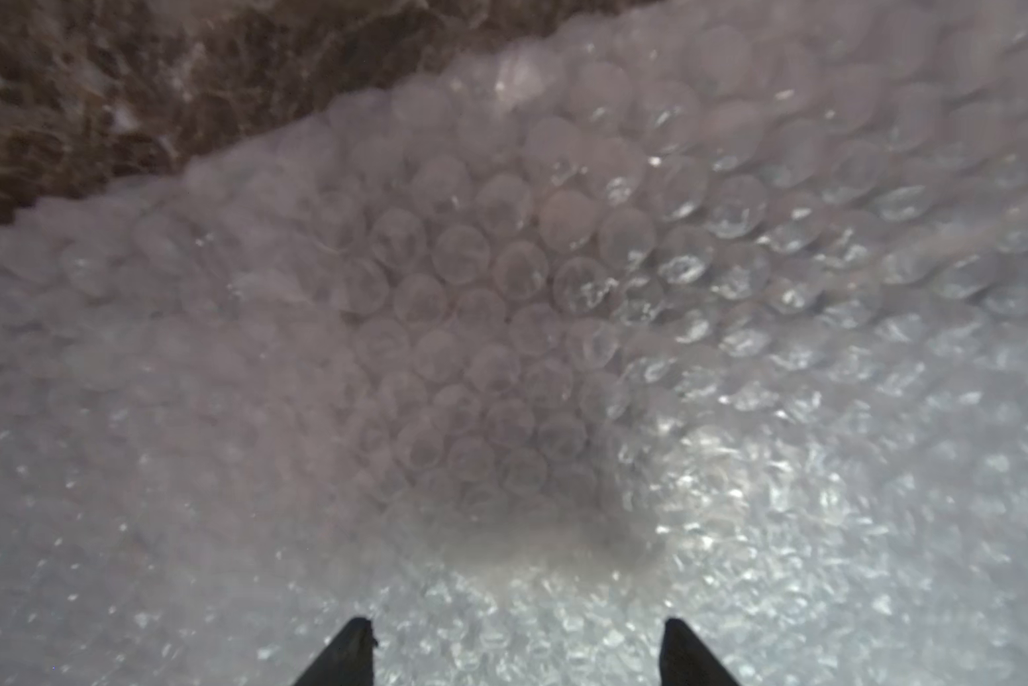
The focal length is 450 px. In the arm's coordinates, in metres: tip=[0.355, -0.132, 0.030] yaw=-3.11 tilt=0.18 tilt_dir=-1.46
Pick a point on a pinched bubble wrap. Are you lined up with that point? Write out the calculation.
Pinched bubble wrap: at (672, 313)
Going straight down, the gripper lands at: (516, 580)
Offset right in the picture ≈ 0.033 m
Offset up in the picture ≈ 0.063 m
Picture right, in the arm's axes = (cos(yaw), sin(yaw)) = (cos(-3.11), sin(-3.11)) = (-1.000, -0.032)
Picture up, in the arm's axes = (-sin(yaw), cos(yaw)) = (0.032, -1.000)
Move = offset right · picture right + offset up · picture up = 0.033 · (-1.000, -0.032) + 0.063 · (0.032, -1.000) = (-0.031, -0.064) m
Goal = tip + move = (0.355, -0.132) + (-0.031, -0.064) = (0.324, -0.196) m
Length of the move = √((-0.031)² + (-0.064)²) = 0.071 m
Lined up (within 0.02 m)? 0.071 ≥ 0.02, so no
